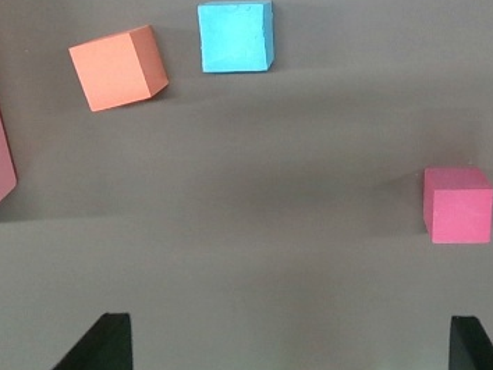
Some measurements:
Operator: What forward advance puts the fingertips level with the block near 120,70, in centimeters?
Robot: 33.5 centimeters.
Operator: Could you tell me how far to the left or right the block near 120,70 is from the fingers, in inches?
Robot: Left by 7.0 inches.
